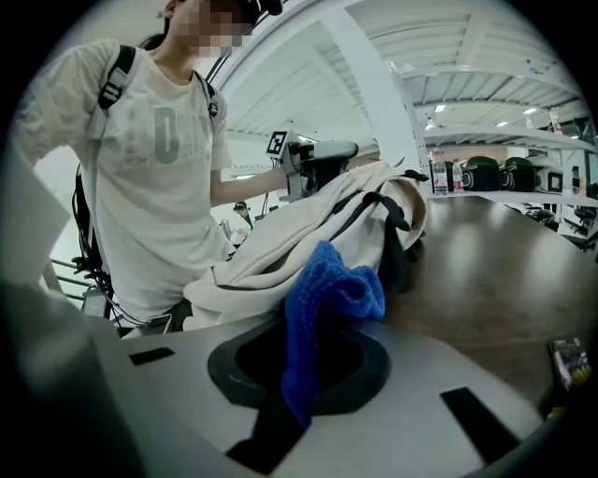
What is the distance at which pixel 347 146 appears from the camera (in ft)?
0.66

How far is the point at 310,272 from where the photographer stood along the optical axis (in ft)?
0.31

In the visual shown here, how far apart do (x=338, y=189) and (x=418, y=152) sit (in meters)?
0.82

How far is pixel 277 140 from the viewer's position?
267mm

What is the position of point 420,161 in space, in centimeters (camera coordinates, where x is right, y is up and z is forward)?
(65.8, 44.0, 59.1)

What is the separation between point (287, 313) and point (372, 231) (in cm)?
11.8

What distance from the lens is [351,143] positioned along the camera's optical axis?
0.20 m

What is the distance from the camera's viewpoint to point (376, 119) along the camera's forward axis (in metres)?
0.62

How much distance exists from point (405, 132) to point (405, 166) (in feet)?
0.66

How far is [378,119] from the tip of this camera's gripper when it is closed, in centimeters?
101.2

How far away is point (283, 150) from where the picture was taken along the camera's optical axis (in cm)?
24.9

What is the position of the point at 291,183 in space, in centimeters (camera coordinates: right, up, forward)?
(-2.2, 11.6, 27.8)

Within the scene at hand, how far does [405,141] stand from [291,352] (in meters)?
1.00

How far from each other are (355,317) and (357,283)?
23 millimetres

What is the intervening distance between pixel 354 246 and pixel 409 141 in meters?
0.90

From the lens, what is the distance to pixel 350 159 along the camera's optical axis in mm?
217

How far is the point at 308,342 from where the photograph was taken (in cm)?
8.3

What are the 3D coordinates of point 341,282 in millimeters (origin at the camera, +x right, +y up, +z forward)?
(25, -28, 87)

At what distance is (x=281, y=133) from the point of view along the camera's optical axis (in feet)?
0.85
